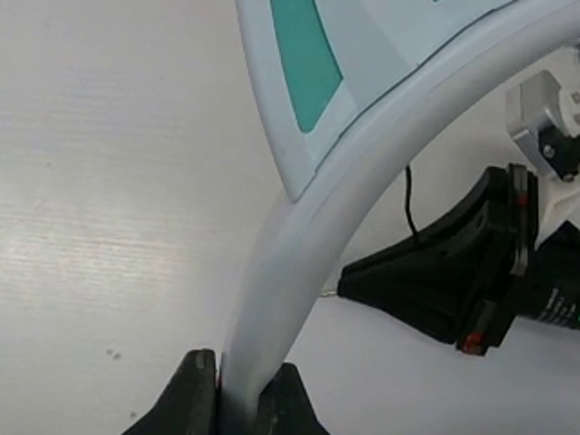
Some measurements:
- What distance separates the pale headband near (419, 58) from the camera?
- 4.4 inches
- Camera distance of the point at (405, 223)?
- 19.0 inches
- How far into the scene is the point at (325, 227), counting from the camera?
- 4.6 inches
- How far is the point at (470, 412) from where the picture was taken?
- 18.6 inches
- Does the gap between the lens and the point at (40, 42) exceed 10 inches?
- Yep
